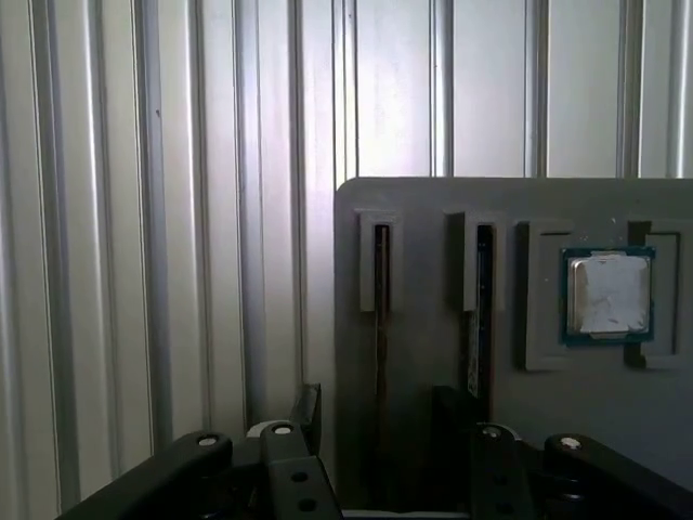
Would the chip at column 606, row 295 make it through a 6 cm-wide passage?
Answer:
yep
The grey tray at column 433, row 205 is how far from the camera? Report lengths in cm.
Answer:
16.6 cm.
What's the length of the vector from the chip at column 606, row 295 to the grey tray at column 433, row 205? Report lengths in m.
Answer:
Close to 0.073 m.
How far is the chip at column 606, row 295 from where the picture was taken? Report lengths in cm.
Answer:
Close to 16.0 cm.
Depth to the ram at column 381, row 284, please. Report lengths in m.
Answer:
The camera is 0.152 m from the ram at column 381, row 284.
